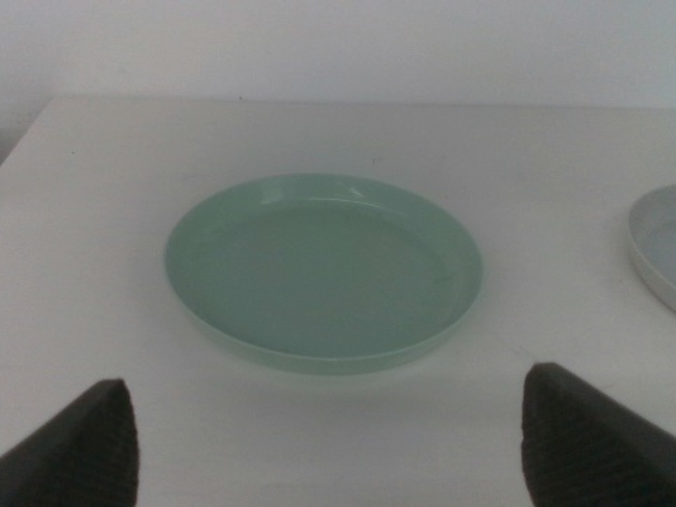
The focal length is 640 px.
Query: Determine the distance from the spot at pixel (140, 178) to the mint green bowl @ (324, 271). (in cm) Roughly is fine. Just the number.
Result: 18
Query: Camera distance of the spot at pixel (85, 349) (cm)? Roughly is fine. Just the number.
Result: 32
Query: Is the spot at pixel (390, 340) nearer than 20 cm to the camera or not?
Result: no
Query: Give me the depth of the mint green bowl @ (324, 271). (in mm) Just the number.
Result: 380
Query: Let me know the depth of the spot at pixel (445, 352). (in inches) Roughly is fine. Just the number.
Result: 13
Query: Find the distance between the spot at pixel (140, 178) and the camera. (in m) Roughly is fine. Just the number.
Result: 0.47
